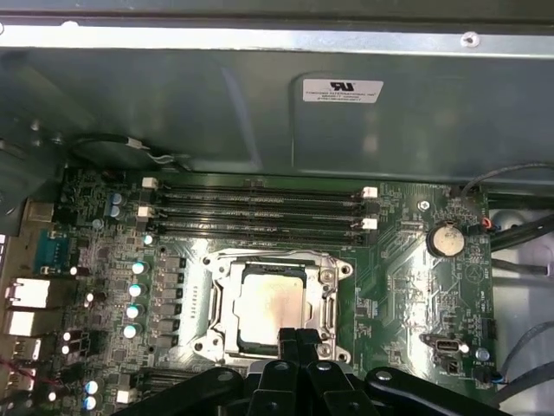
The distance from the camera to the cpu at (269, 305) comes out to 22.2 cm.
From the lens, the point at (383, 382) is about 10.4 cm away.
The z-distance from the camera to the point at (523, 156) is 18.6 cm.
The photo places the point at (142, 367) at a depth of 22.6 cm.
